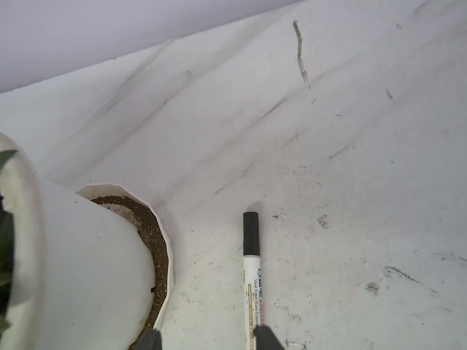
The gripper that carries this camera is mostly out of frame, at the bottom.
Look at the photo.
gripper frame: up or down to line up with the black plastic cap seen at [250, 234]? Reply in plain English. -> Move down.
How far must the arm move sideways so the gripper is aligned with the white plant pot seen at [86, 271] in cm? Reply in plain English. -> Around 6.2 centimeters left.
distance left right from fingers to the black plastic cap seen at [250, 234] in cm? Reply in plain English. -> It's 4.0 centimeters right.
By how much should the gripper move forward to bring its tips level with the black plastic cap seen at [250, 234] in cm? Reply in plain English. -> Around 10.6 centimeters forward.
